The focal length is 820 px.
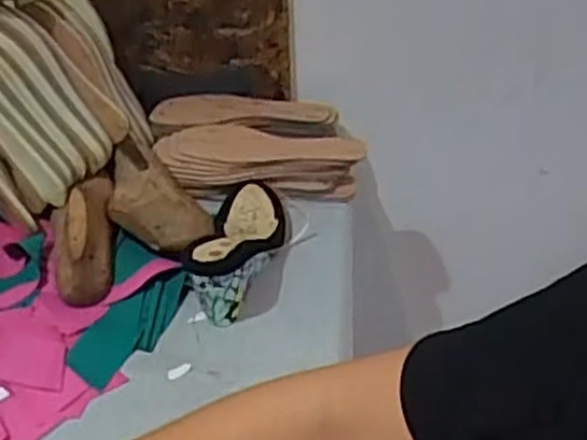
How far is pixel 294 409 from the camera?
0.40m

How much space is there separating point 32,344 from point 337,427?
1.688 feet

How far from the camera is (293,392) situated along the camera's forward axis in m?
0.41

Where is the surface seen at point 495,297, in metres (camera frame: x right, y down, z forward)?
(0.334, 0.128, 1.349)

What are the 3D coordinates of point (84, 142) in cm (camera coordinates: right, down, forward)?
(-24.6, -9.1, 97.3)

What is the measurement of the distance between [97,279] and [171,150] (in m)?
0.21

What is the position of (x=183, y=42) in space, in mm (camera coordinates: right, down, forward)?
(-139, -225, 1041)

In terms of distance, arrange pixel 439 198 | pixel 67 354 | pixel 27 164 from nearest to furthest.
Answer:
pixel 67 354 < pixel 27 164 < pixel 439 198

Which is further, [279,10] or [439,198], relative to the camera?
[439,198]

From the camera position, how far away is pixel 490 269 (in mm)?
1296

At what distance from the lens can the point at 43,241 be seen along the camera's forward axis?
3.144 feet

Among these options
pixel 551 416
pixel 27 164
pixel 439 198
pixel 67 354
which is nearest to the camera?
pixel 551 416

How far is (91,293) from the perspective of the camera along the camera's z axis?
0.88 meters

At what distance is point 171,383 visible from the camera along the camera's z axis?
31.29 inches

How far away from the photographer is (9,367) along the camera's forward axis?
0.79 metres

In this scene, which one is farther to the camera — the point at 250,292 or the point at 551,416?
the point at 250,292

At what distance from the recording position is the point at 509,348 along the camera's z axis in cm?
32.9

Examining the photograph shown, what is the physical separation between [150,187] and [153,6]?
0.23m

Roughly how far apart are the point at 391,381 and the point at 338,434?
1.37 inches

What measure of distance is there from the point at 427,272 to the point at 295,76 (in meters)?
0.39

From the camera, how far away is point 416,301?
1.32 metres

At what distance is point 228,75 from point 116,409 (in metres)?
0.48

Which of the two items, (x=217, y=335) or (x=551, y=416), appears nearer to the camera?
(x=551, y=416)
